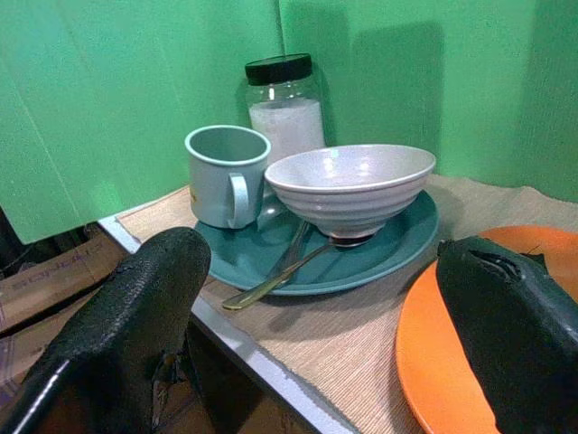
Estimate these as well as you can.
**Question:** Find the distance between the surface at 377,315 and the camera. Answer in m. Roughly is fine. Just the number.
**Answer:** 0.25

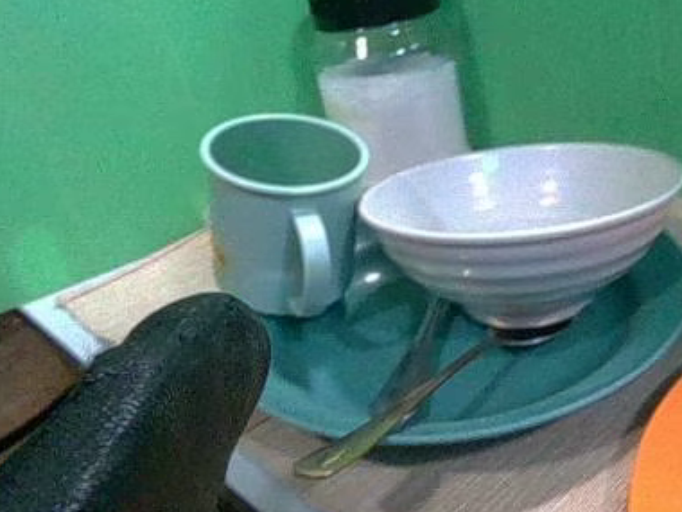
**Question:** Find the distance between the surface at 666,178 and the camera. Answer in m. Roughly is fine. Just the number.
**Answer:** 0.30

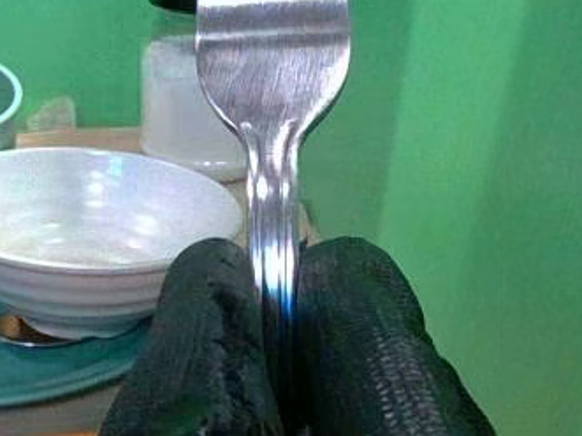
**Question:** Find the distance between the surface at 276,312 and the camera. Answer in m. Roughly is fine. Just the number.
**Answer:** 0.09

